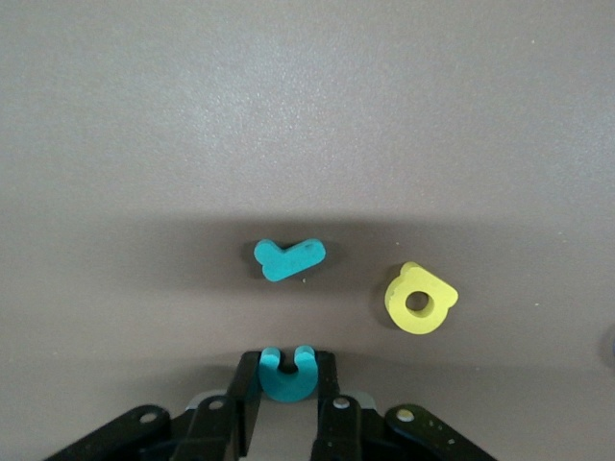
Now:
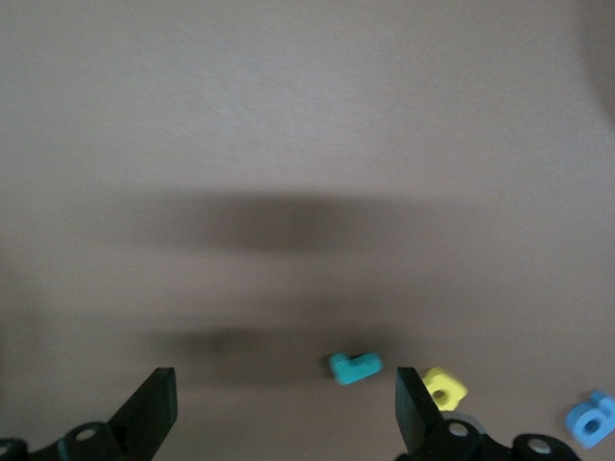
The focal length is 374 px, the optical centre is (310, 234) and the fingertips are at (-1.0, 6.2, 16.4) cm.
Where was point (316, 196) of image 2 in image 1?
out of view
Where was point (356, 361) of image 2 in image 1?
[291, 248]
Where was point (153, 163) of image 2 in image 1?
out of view
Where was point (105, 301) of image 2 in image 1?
out of view
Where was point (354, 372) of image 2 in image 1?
[284, 260]
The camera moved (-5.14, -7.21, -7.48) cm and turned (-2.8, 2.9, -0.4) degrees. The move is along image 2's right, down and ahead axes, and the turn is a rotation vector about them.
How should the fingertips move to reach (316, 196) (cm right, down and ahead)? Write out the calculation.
In image 1: out of view, so can't triangulate
Depth ≈ 19.8 cm
Right of the camera = (x - centre x) · depth / focal length = (316 - 310) · 19.8 / 374 = 0.3 cm
Down from the camera = (y - centre y) · depth / focal length = (196 - 234) · 19.8 / 374 = -2.0 cm
Offset = (right, down, depth) - fingertips = (0.3, -2.0, 19.8) - (-1.0, 6.2, 16.4) = (1.3, -8.2, 3.4) cm
Between the fingers? no
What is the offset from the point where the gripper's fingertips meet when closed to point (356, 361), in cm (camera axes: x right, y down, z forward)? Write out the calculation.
In image 1: (291, 248)
Lens distortion: small
Corrected for the turn = (291, 248) rotated by (2.8, -2.9, 0.4) degrees = (272, 230)
Shift in y = 230 - 361 = -131 px
Pixels from centre = 230 - 234 = -4 px
Depth = (focal length · move down - pixels from centre · move ahead) / shift = (374 · (-7.21) - (-4) · (-7.48)) / (-131) = (-2696.54 - 29.92) / (-131) = -2726.46 / (-131) = 20.8 cm
Right of the camera = (x - centre x) · depth / focal length = (356 - 310) · 20.8 / 374 = 2.6 cm
Down from the camera = (y - centre y) · depth / focal length = (361 - 234) · 20.8 / 374 = 7.1 cm
Offset = (right, down, depth) - fingertips = (2.6, 7.1, 20.8) - (-1.0, 6.2, 16.4) = (3.6, 0.9, 4.4) cm
Between the fingers? no
